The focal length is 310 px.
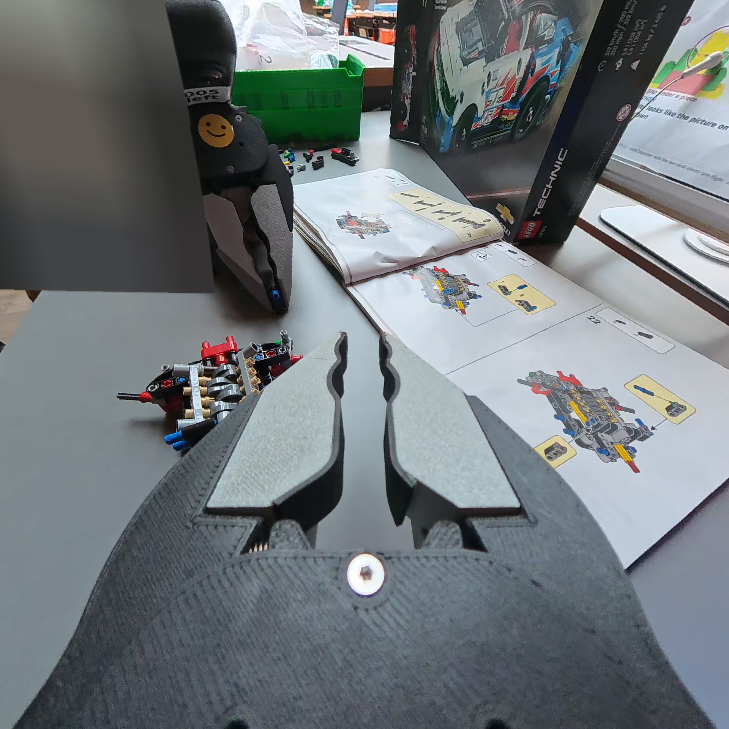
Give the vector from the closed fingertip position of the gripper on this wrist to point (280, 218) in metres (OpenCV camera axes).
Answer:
(-0.071, -0.109, 0.106)

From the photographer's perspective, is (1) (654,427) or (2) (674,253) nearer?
(1) (654,427)

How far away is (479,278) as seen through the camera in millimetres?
293

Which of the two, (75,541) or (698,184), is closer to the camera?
(75,541)

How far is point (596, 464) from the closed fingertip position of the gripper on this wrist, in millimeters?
153

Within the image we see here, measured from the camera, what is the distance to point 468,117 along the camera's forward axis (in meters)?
0.396

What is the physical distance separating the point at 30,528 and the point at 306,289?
0.236m

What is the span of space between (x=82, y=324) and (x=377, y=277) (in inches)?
10.23

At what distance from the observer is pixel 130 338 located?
249mm

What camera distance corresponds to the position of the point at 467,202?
0.413 meters

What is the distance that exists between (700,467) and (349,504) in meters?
0.201

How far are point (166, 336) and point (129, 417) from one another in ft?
0.247

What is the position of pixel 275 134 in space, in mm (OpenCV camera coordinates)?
(-165, -428, 568)

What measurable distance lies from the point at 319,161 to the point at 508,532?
566mm

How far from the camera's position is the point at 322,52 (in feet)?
2.050

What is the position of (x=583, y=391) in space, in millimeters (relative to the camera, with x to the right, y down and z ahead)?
(150, 19, 209)

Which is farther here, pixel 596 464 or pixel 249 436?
pixel 596 464

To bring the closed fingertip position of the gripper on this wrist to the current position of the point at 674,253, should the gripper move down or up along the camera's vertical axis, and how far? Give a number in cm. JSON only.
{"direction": "up", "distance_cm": 10.3}

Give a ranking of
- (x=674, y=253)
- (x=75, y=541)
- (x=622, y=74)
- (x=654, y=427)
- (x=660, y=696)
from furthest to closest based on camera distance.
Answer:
(x=674, y=253) > (x=622, y=74) > (x=654, y=427) > (x=75, y=541) > (x=660, y=696)

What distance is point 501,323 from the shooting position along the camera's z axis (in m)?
0.252

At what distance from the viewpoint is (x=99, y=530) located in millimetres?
159

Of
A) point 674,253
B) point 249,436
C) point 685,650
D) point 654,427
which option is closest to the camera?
point 249,436

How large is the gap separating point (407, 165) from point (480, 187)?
176 mm

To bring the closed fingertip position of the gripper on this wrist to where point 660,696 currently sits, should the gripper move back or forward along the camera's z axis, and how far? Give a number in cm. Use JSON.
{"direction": "back", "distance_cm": 11.2}

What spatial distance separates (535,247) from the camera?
338mm

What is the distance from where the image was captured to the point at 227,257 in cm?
24.6

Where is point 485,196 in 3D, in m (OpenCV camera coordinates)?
(0.150, -0.208, 0.379)
